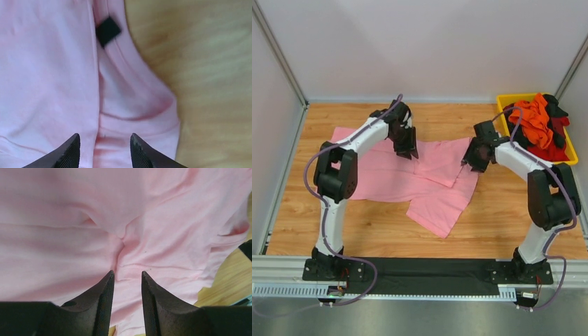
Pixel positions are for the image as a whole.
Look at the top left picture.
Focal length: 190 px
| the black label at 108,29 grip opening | 1.9 centimeters |
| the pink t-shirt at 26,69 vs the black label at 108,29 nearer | the black label |
